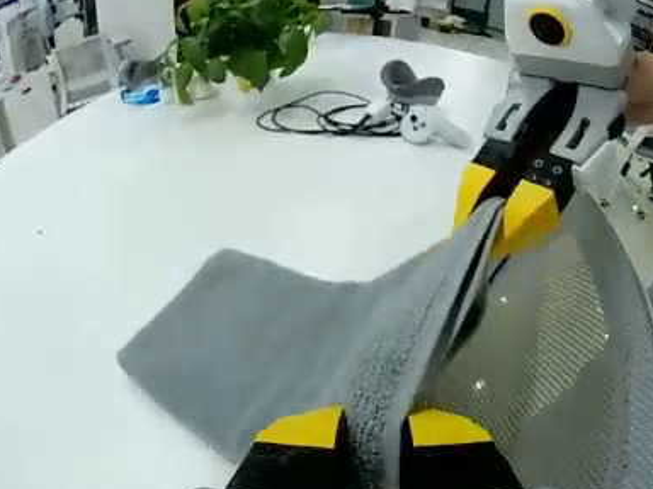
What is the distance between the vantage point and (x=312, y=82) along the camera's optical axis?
91.9cm

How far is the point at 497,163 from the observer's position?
18.7cm

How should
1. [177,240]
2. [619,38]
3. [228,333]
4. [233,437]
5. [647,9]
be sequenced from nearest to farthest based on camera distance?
1. [619,38]
2. [233,437]
3. [228,333]
4. [177,240]
5. [647,9]

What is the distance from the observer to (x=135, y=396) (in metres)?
0.28

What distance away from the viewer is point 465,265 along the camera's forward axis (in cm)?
13.4

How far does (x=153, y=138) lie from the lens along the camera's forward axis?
68.2 cm

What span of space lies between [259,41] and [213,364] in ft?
2.00

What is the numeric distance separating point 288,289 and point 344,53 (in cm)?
115.7

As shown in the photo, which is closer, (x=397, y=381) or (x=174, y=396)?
(x=397, y=381)

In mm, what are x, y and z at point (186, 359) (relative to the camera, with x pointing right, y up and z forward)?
(-132, -103, 302)

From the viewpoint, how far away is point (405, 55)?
4.086ft

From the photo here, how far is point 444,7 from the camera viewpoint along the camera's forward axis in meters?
5.20

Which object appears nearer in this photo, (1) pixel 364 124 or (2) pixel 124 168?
(2) pixel 124 168

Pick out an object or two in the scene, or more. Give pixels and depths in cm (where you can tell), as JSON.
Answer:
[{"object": "potted plant", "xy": [247, 28], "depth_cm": 61.5}, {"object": "black cable", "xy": [323, 112]}, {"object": "white table", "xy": [26, 274]}]

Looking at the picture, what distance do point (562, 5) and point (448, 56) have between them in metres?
1.39

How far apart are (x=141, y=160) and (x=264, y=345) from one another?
0.49m

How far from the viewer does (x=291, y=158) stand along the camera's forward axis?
59.3 cm

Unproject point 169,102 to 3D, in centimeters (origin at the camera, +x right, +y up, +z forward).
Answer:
(-42.7, 36.4, 83.3)
